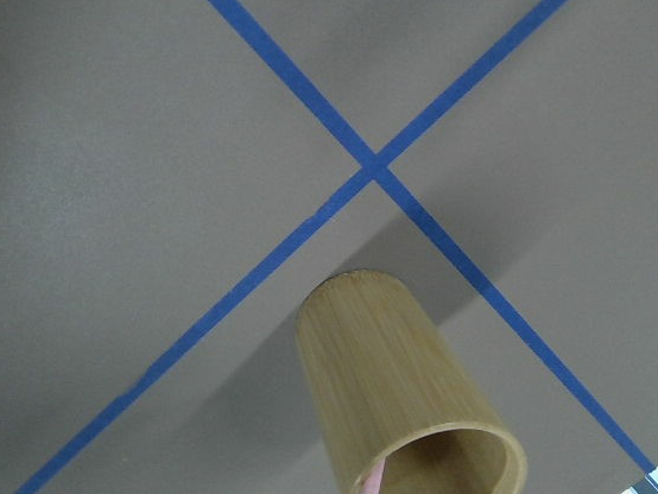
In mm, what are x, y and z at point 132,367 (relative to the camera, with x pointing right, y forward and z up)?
(-115, 320, -71)

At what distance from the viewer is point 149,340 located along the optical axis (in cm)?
31.4

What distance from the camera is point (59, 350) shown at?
304 millimetres

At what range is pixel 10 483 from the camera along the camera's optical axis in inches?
13.16

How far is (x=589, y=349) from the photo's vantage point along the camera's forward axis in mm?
398

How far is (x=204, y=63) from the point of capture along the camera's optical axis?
0.258 meters

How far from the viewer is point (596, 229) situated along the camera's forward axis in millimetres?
354

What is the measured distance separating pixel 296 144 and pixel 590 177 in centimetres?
18.2

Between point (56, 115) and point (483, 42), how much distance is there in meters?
0.214

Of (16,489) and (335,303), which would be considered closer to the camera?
(335,303)

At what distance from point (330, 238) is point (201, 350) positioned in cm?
10.3

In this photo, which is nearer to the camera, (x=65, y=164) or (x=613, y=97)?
(x=65, y=164)

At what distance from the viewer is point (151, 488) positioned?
1.187 ft

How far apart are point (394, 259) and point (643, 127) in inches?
6.53

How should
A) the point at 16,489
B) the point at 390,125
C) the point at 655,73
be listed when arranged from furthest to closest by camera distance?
1. the point at 16,489
2. the point at 655,73
3. the point at 390,125

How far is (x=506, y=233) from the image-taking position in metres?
0.339

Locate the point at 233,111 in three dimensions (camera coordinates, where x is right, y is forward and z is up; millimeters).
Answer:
(-47, 270, 67)

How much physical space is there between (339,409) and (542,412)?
0.762 feet

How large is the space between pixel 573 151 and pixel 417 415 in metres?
0.193

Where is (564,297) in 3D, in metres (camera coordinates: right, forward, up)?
(0.157, 0.372, -0.034)

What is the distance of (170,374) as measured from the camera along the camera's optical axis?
0.328 m

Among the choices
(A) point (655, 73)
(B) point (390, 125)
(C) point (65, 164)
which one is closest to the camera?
(C) point (65, 164)

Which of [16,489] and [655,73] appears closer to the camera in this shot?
[655,73]
